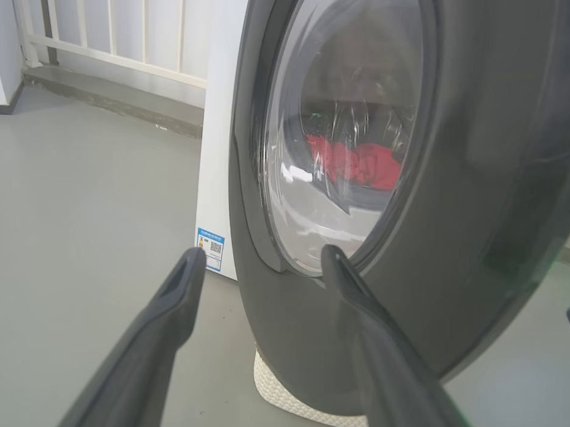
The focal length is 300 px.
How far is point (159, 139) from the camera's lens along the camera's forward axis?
124.3 cm

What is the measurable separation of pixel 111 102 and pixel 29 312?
1.074 m

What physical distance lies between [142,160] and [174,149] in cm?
15.8

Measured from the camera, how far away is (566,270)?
1.297 meters

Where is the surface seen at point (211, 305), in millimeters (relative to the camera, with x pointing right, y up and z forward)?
(-170, -218, 674)

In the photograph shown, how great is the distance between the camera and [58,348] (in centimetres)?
48.9

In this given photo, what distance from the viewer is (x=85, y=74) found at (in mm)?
1414

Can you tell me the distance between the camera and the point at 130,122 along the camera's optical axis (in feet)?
4.347

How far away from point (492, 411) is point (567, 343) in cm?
48.3

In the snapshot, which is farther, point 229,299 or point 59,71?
point 59,71

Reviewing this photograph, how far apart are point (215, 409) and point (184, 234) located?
0.471m

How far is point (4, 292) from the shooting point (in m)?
0.539

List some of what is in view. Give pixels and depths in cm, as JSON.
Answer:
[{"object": "white railing", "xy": [112, 31], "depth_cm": 124.2}]

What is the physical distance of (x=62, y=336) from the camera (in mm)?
509

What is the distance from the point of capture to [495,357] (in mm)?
773

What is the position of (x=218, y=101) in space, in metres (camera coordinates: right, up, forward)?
(-0.125, 0.211, 0.561)

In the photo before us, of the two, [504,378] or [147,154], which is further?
[147,154]

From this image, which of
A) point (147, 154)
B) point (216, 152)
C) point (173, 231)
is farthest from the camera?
point (147, 154)
